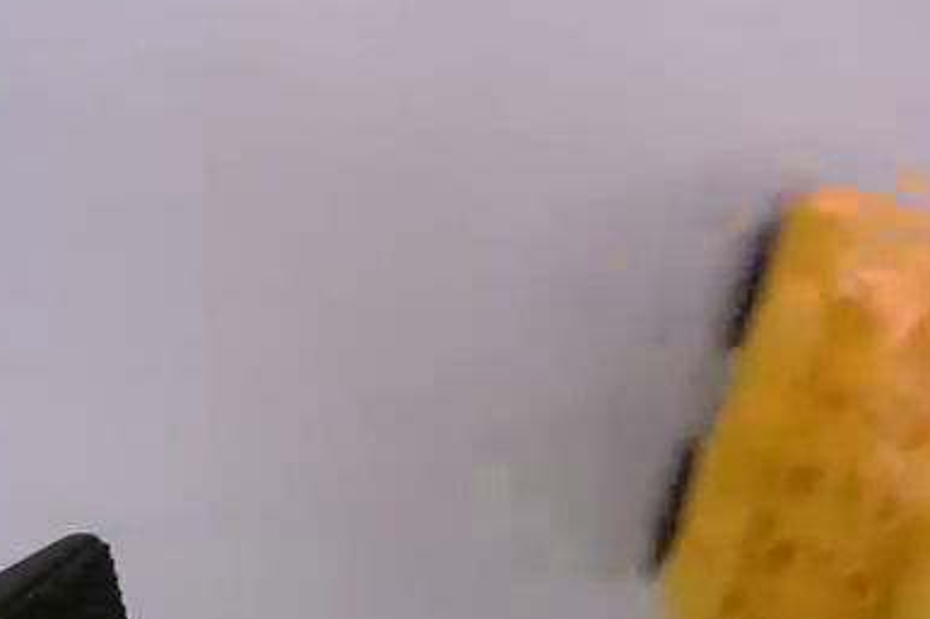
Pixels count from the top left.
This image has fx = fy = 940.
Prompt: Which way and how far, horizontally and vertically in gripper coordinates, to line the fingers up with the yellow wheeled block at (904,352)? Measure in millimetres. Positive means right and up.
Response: (63, -25)

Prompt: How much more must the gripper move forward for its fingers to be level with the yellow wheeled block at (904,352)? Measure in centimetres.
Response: 8.0

